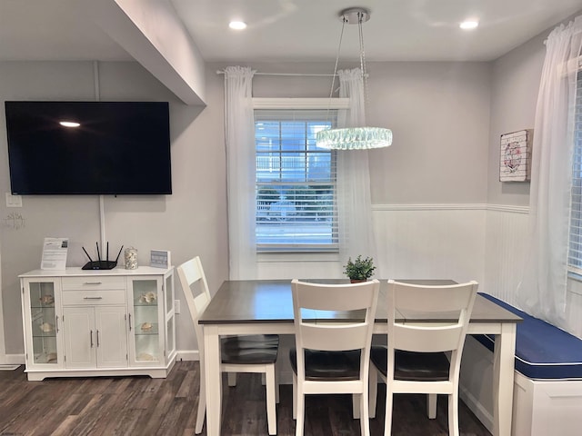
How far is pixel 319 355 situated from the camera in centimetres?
225

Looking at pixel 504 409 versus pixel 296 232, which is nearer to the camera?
pixel 504 409

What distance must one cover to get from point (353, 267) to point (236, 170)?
137 centimetres

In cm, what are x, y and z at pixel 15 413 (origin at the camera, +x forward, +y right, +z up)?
(255, -188, -134)

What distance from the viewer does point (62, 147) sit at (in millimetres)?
3115

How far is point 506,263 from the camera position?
122 inches

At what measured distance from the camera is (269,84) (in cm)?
326

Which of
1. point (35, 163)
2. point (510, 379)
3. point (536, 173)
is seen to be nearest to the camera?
point (510, 379)

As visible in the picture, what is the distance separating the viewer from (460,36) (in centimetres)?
276

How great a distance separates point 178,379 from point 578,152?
3.29 meters

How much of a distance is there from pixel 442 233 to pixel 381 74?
1.53 meters

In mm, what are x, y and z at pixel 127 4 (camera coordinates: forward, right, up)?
(1506, -660, 862)

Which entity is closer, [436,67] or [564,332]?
[564,332]

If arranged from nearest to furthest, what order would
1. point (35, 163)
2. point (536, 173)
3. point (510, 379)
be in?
point (510, 379), point (536, 173), point (35, 163)

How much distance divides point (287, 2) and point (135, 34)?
97cm

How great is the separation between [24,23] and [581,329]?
13.2 ft

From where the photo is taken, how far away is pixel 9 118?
3.08 m

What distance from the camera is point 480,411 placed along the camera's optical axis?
2.43 metres

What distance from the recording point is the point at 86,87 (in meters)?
3.17

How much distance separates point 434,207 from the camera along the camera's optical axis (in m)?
3.38

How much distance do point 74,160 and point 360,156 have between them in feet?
7.94

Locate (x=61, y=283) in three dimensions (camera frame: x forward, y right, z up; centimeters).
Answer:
(295, -182, -52)

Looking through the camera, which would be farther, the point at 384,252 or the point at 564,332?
the point at 384,252
